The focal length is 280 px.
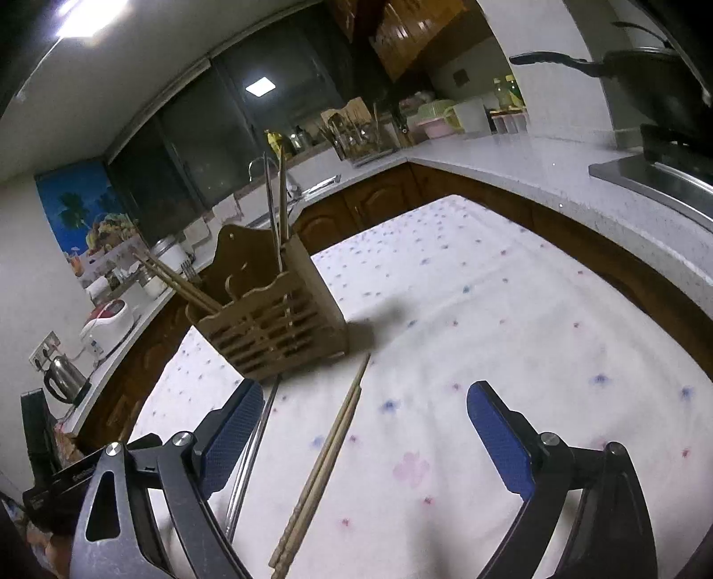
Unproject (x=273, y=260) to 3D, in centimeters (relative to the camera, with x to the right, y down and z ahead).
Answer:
(-10.3, -5.2, 30.2)

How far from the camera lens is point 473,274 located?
310 millimetres

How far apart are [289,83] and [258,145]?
52.5 cm

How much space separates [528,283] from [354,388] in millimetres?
212

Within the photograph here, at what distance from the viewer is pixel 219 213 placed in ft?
5.580

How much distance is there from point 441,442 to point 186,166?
7.894 feet

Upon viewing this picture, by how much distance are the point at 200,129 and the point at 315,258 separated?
1.917 meters

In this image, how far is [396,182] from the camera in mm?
1208

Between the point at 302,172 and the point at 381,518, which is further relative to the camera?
the point at 302,172

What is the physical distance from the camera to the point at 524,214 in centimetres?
40.8

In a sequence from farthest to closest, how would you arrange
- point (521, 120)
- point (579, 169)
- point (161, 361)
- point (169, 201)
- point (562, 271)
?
point (169, 201), point (161, 361), point (521, 120), point (579, 169), point (562, 271)

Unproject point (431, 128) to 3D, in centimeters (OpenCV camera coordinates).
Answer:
(39.6, -102.4, 130.7)

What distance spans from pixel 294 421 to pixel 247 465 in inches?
2.81

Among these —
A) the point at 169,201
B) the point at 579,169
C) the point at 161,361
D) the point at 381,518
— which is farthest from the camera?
the point at 169,201

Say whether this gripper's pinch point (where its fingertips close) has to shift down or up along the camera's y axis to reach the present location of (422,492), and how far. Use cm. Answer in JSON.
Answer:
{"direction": "down", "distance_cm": 8.9}

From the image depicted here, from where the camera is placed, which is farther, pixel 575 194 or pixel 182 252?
pixel 182 252

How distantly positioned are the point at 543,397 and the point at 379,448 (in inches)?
5.18

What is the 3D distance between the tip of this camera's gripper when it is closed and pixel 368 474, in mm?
104

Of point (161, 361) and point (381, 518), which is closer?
point (381, 518)

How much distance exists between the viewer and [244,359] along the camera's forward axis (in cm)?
30.4

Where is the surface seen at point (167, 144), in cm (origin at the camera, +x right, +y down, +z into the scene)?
(-158.8, -131.1, 152.0)

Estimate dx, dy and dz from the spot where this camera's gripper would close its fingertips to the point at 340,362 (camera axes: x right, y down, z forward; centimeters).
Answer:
(-2.5, 2.6, 17.0)

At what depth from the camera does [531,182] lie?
333 millimetres

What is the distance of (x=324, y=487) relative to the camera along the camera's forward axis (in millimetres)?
183

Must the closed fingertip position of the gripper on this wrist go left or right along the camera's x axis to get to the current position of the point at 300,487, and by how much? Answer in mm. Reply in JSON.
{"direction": "left", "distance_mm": 54}

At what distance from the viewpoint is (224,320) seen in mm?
271

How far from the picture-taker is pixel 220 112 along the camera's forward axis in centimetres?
146.9
